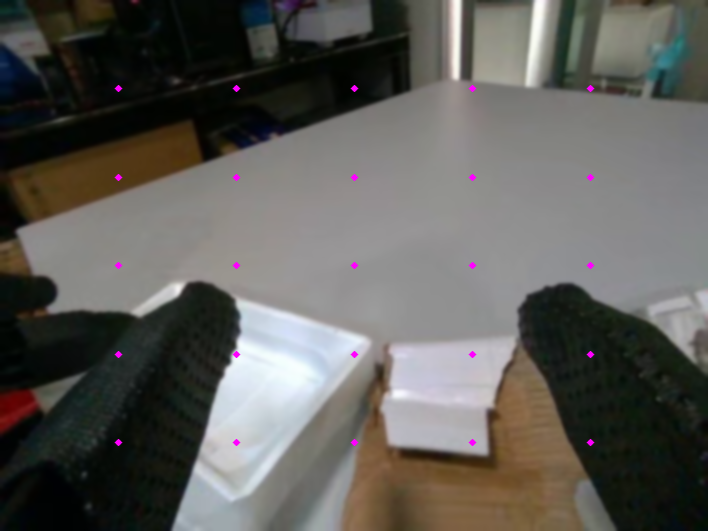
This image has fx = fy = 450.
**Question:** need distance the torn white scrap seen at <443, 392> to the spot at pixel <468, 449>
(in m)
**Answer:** ~0.032 meters.

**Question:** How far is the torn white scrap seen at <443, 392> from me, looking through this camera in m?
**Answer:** ~0.202 meters.

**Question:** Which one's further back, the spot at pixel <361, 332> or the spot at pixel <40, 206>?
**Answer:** The spot at pixel <40, 206>.

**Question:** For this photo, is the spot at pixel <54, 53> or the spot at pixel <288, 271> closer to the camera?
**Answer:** The spot at pixel <288, 271>.

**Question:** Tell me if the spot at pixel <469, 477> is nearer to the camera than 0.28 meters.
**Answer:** Yes.

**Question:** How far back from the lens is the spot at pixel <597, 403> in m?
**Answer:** ~0.075 meters.

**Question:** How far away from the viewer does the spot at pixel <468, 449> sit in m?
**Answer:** ~0.174 meters.

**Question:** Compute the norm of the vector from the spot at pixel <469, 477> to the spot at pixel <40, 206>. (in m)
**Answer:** ~1.165 meters.

